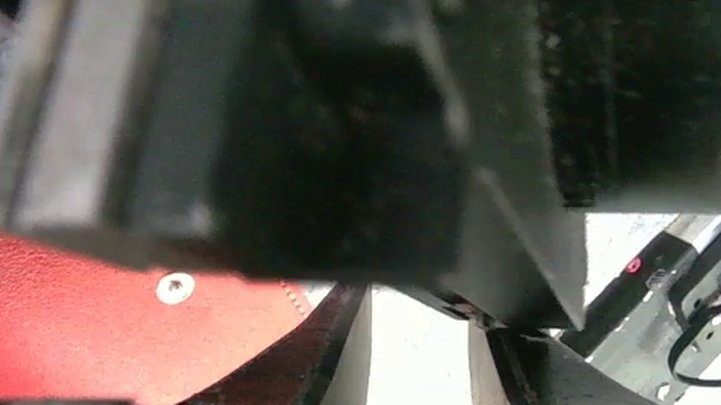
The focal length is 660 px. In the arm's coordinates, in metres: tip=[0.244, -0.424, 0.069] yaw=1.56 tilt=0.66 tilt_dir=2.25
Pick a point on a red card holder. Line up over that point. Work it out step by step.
Red card holder: pixel (41, 324)
Spot straight below the gripper: (317, 186)
Error right in the picture ≈ -0.076 m
Error up in the picture ≈ -0.008 m
Picture right, in the arm's axes = (cos(yaw), sin(yaw)) = (cos(1.56), sin(1.56)) = (0.011, 1.000)
Picture up, in the arm's axes = (-sin(yaw), cos(yaw)) = (-1.000, 0.011)
Move = error right × picture right + error up × picture up = -0.076 × (0.011, 1.000) + (-0.008) × (-1.000, 0.011) = (0.007, -0.076) m
Target = tip + move = (0.244, -0.424) + (0.007, -0.076) = (0.251, -0.500) m
Length of the move = √(0.007² + (-0.076)²) = 0.076 m
Lined up already (within 0.02 m)? 0.076 ≥ 0.02, so no
